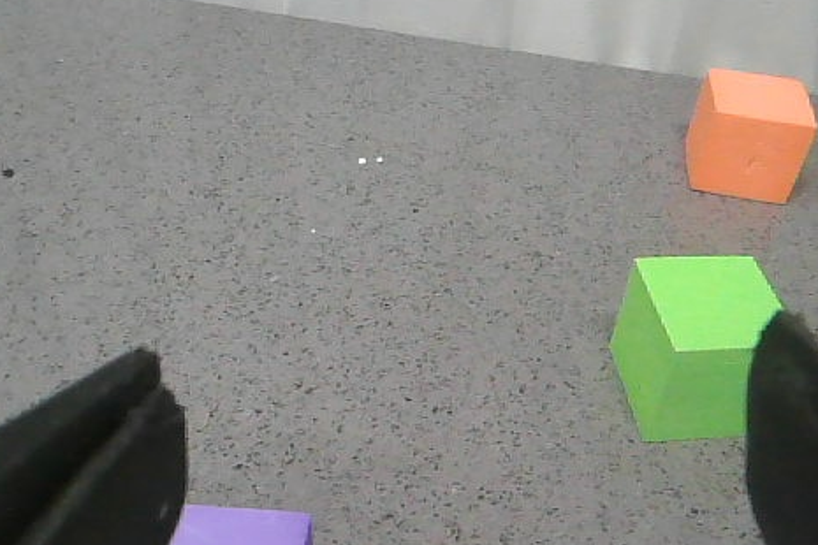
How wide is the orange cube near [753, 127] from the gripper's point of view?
3.1 inches.
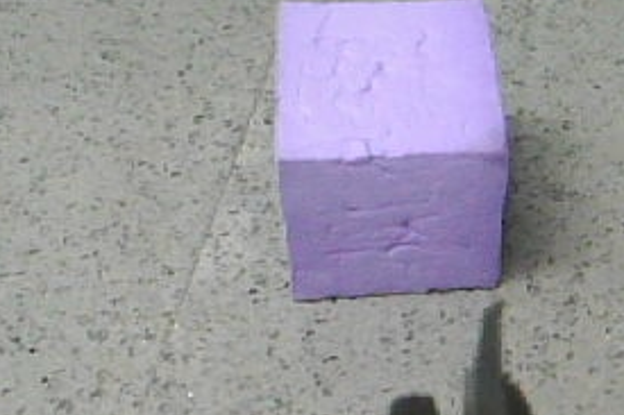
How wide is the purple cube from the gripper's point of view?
2.2 inches.
